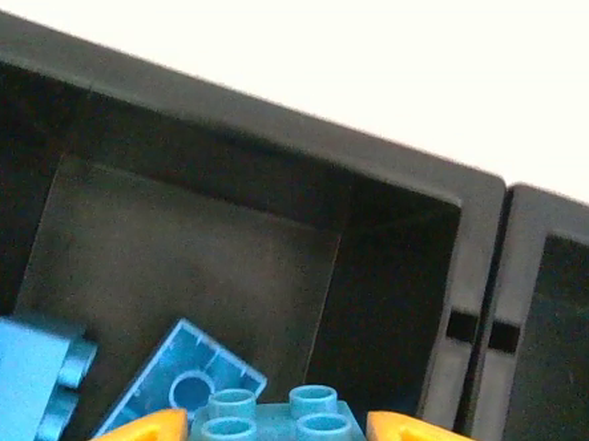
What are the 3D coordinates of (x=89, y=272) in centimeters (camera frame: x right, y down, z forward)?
(-6.7, 1.7, 16.7)

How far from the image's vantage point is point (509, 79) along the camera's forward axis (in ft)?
0.696

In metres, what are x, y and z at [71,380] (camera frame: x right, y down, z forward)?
(-0.059, 0.043, 0.135)

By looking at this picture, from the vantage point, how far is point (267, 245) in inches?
7.12

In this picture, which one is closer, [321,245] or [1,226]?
[1,226]

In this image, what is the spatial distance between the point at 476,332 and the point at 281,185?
61mm

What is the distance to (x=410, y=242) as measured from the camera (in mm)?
136

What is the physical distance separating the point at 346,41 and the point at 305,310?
0.327 ft

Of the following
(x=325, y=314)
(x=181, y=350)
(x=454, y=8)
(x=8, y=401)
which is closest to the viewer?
(x=8, y=401)

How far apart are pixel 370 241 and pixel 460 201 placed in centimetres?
5.1

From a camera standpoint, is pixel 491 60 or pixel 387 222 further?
pixel 491 60

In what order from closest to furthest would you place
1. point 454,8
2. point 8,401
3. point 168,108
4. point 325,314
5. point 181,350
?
point 168,108 < point 8,401 < point 181,350 < point 325,314 < point 454,8

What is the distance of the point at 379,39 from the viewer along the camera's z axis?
7.88 inches

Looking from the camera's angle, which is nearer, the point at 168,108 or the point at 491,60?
the point at 168,108

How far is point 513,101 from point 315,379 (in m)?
0.134

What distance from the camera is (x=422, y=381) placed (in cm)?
11.1

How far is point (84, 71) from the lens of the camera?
0.324ft

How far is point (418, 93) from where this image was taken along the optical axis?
7.95 inches

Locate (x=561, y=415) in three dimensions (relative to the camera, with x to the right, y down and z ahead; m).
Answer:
(0.103, 0.075, 0.200)

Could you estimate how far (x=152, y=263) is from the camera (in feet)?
0.562

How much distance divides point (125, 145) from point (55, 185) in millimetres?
45

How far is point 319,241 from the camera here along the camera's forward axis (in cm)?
18.6

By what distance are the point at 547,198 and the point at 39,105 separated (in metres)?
0.117
